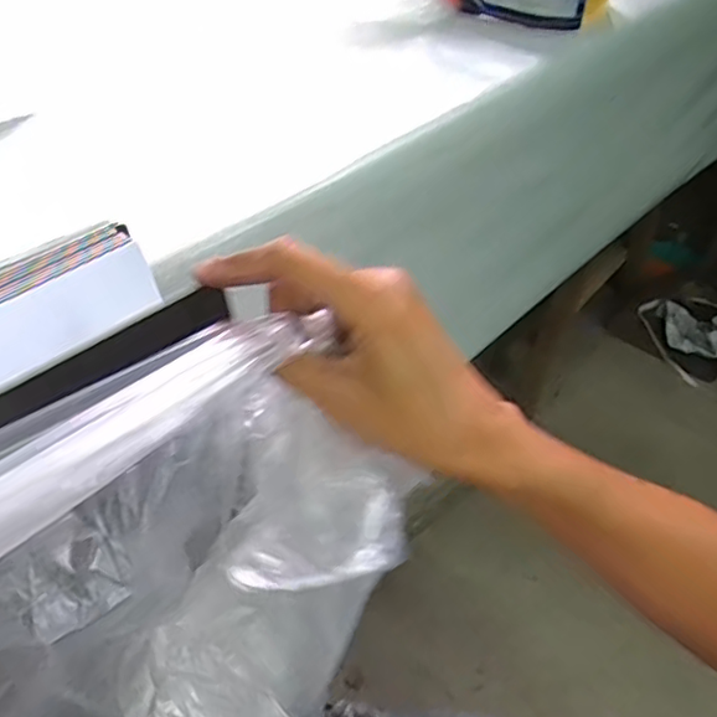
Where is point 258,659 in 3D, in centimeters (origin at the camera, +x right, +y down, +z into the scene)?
(-3.8, 11.3, 27.0)

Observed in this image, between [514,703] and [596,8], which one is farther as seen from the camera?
[514,703]

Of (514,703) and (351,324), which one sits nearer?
(351,324)

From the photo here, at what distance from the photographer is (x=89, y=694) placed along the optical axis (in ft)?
1.026

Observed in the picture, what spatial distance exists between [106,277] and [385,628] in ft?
2.831

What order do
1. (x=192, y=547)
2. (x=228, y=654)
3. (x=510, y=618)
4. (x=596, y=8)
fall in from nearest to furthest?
(x=228, y=654) < (x=192, y=547) < (x=596, y=8) < (x=510, y=618)

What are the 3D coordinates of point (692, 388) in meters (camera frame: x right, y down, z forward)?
(0.705, 0.063, 1.505)

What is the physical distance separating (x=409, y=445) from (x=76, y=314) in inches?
6.94

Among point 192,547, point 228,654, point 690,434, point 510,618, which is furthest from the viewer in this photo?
point 690,434

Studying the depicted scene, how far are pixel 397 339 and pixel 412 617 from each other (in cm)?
88.3

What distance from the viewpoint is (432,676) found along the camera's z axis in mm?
1054

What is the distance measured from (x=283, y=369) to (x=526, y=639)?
877mm

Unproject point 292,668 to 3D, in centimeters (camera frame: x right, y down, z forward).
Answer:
(-2.5, 11.7, 27.2)

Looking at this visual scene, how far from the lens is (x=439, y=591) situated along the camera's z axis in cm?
104.9

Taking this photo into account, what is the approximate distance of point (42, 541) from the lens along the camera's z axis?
23.4 cm

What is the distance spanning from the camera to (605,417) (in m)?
1.430

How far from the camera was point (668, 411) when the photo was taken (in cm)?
146.5

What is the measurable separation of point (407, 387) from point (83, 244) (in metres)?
0.184

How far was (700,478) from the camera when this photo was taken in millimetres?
1390

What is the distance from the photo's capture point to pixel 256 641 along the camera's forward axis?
27.1 centimetres

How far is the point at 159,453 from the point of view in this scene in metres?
0.257

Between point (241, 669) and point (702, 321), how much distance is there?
153.5cm
